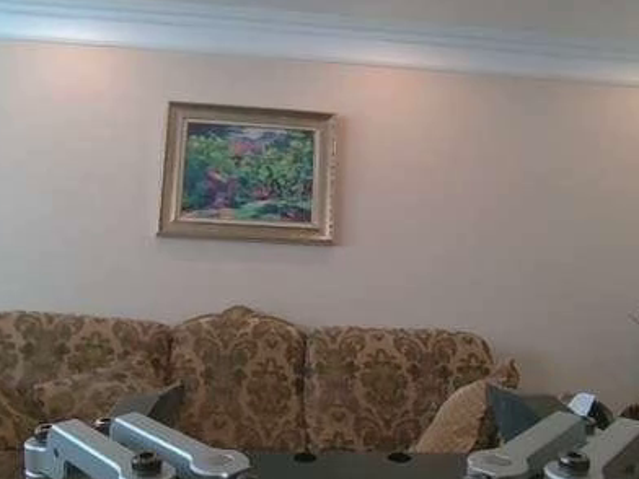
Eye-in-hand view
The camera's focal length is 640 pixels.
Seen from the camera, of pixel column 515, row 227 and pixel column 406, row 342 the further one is pixel column 515, row 227.
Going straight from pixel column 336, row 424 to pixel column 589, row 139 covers 6 feet.
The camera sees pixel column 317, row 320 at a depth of 9 feet.
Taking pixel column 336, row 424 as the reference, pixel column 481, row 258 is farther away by 2 feet.
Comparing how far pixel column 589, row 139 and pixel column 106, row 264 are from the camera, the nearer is pixel column 106, row 264.
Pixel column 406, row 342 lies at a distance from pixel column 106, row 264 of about 4 feet.
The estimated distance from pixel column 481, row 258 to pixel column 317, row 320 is 3 feet.
